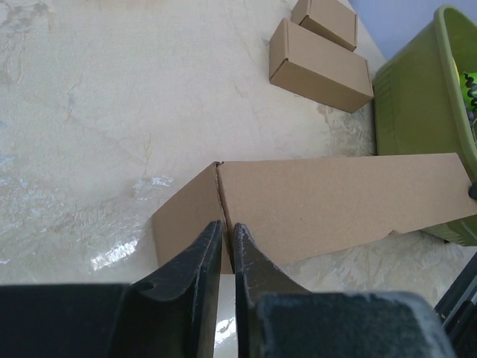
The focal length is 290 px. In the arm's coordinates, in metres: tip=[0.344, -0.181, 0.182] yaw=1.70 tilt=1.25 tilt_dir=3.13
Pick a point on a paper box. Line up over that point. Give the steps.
Paper box: pixel (308, 208)
Where the gripper would land: (163, 264)
Offset right in the picture ≈ 0.050 m
Offset up in the picture ≈ 0.016 m
Picture right, in the arm's axes = (cos(yaw), sin(yaw)) = (cos(1.70), sin(1.70)) = (-0.129, 0.992)
Picture up, in the arm's axes = (-sin(yaw), cos(yaw)) = (-0.992, -0.129)
Move = offset right × picture right + offset up × picture up = 0.050 × (-0.129, 0.992) + 0.016 × (-0.992, -0.129) = (-0.022, 0.048) m
New position = tip + move = (0.344, -0.181) + (-0.022, 0.048) = (0.322, -0.133) m
Distance to move = √((-0.022)² + 0.048²) = 0.053 m
Lined up already (within 0.02 m)? 0.053 ≥ 0.02, so no
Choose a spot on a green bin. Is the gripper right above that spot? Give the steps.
Green bin: pixel (421, 115)
Where the gripper would land: (163, 264)
Offset right in the picture ≈ 0.343 m
Offset up in the picture ≈ 0.220 m
Picture right, in the arm's axes = (cos(yaw), sin(yaw)) = (cos(1.70), sin(1.70)) = (-0.129, 0.992)
Picture up, in the arm's axes = (-sin(yaw), cos(yaw)) = (-0.992, -0.129)
Move = offset right × picture right + offset up × picture up = 0.343 × (-0.129, 0.992) + 0.220 × (-0.992, -0.129) = (-0.262, 0.312) m
New position = tip + move = (0.344, -0.181) + (-0.262, 0.312) = (0.082, 0.131) m
Distance to move = √((-0.262)² + 0.312²) = 0.407 m
Lined up (within 0.02 m)? 0.407 ≥ 0.02, so no
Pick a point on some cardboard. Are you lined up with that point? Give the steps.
Cardboard: pixel (310, 66)
Where the gripper would land: (163, 264)
Offset right in the picture ≈ 0.188 m
Offset up in the picture ≈ 0.299 m
Picture right, in the arm's axes = (cos(yaw), sin(yaw)) = (cos(1.70), sin(1.70)) = (-0.129, 0.992)
Picture up, in the arm's axes = (-sin(yaw), cos(yaw)) = (-0.992, -0.129)
Move = offset right × picture right + offset up × picture up = 0.188 × (-0.129, 0.992) + 0.299 × (-0.992, -0.129) = (-0.321, 0.148) m
New position = tip + move = (0.344, -0.181) + (-0.321, 0.148) = (0.023, -0.033) m
Distance to move = √((-0.321)² + 0.148²) = 0.353 m
Lined up (within 0.02 m)? 0.353 ≥ 0.02, so no
